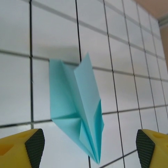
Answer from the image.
Quick sanity check: is the plane at <76, 112> closer than 7 centimeters to the end effector tips?
=> no
